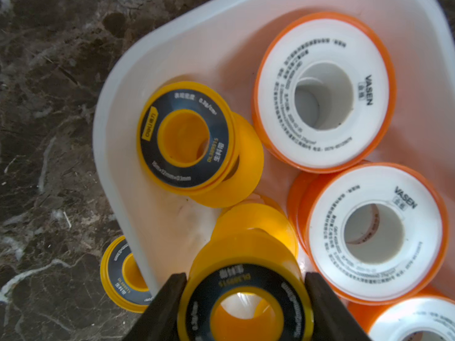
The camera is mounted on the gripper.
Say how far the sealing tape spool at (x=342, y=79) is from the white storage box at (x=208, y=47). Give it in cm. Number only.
7.0

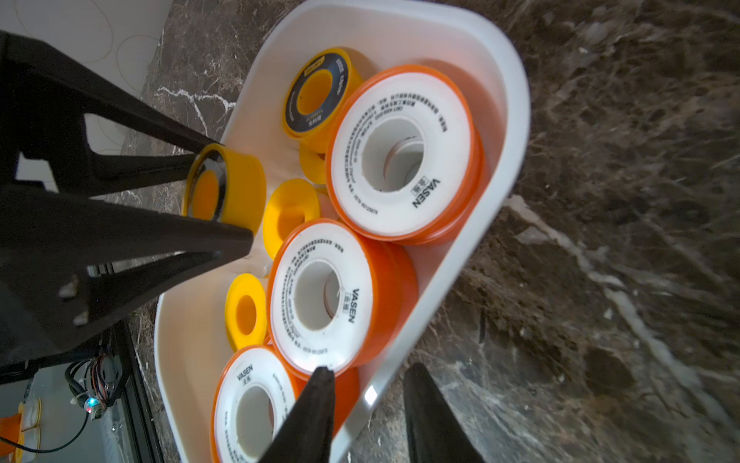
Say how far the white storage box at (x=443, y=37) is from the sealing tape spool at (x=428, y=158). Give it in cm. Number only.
4.3

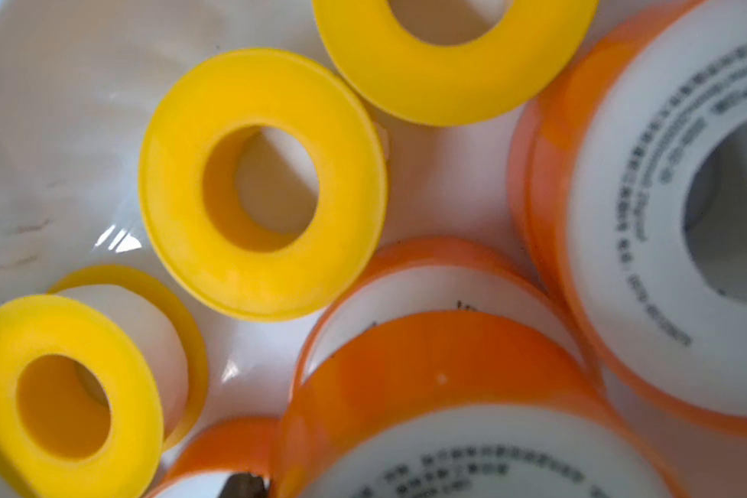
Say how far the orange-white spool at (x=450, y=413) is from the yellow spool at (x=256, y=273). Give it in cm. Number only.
6.0

